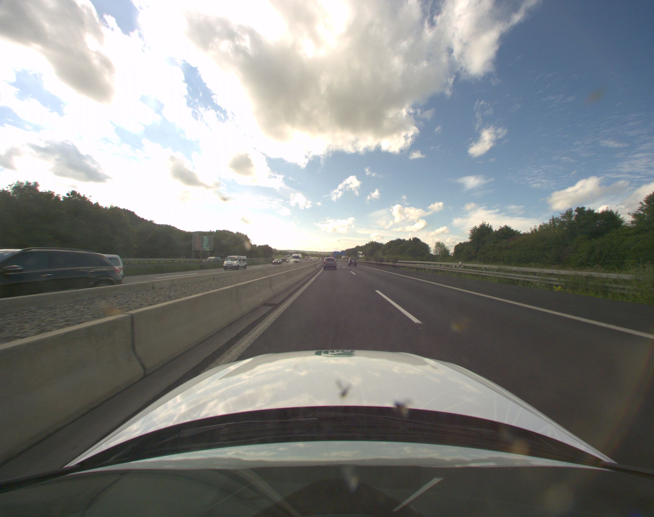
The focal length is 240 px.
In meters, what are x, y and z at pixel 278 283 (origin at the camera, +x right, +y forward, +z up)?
(-2.53, 11.75, -1.24)

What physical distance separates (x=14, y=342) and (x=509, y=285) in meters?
16.1

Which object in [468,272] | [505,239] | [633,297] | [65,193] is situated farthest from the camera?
[505,239]

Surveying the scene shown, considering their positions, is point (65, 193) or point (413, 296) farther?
point (65, 193)

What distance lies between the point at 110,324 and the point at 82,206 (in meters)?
59.2

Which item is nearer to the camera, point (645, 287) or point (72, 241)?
point (645, 287)

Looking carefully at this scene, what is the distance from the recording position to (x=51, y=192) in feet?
133

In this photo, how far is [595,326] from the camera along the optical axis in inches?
204

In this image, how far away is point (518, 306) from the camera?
23.8ft

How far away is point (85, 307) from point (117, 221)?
57050 mm

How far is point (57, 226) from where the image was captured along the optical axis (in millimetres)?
38840

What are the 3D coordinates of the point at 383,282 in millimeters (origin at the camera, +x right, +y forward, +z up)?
(3214, 15022, -1558)

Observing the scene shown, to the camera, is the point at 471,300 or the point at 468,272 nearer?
the point at 471,300

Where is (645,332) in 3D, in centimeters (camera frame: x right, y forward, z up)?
(601, 469, -143)

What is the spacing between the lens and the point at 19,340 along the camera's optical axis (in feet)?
8.78

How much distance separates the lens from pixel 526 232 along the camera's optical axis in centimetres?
5117

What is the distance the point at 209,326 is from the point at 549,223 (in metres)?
71.3

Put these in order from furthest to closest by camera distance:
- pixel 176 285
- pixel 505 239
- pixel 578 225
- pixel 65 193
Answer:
pixel 505 239 > pixel 65 193 > pixel 578 225 > pixel 176 285

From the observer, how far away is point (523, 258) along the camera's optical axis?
4573cm

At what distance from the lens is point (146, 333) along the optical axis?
11.5 feet

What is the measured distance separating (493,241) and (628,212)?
1971 centimetres

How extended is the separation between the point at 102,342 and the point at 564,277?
16.1 m

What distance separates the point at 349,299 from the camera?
9.31 meters
